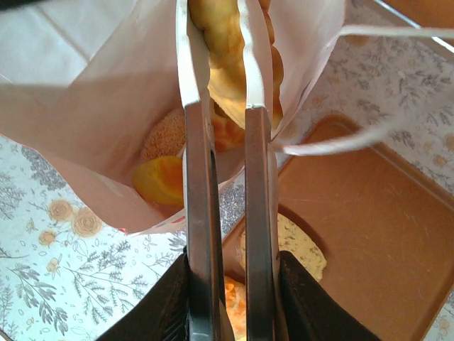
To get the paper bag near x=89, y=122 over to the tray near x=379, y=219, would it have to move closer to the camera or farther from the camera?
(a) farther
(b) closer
(a) farther
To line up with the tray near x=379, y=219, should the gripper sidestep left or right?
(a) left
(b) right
(b) right
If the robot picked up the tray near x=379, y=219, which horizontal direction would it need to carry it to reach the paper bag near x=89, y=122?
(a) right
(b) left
(b) left
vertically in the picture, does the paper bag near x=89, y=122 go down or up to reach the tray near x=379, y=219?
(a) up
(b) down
(b) down
